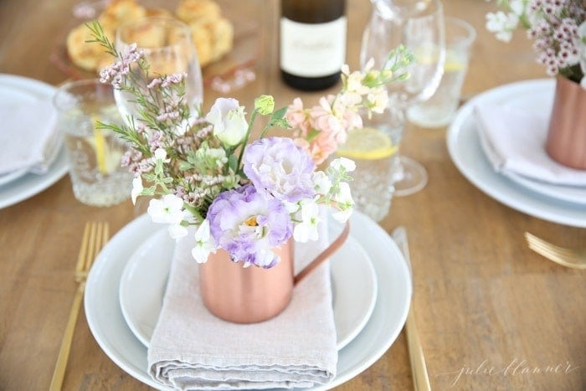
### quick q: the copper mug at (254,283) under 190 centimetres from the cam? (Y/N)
Y

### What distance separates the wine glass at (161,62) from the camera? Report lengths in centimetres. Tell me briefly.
The depth of the wine glass at (161,62) is 110 centimetres.

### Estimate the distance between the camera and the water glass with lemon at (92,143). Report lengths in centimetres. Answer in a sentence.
From where the picture was taken, the water glass with lemon at (92,143) is about 113 centimetres away.

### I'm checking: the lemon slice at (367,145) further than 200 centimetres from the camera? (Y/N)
N

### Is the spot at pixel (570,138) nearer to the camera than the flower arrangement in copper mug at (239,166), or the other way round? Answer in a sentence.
Of the spot at pixel (570,138) and the flower arrangement in copper mug at (239,166), the one nearer the lens is the flower arrangement in copper mug at (239,166).

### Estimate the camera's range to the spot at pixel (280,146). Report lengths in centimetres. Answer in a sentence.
The range from the camera to the spot at pixel (280,146) is 81 centimetres.

